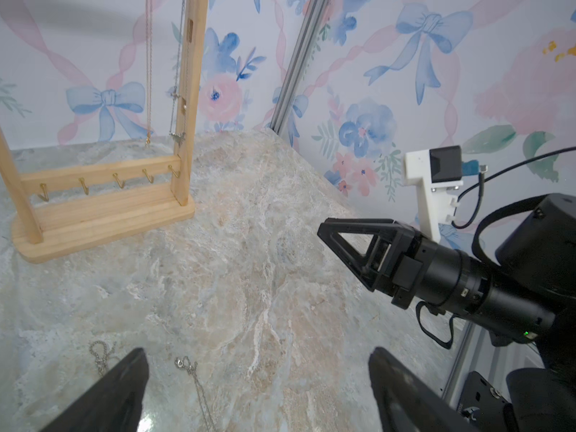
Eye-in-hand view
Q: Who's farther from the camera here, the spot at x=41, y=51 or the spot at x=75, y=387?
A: spot at x=41, y=51
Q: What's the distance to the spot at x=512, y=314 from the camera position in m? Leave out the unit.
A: 0.239
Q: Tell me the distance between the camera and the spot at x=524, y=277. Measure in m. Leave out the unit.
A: 0.226
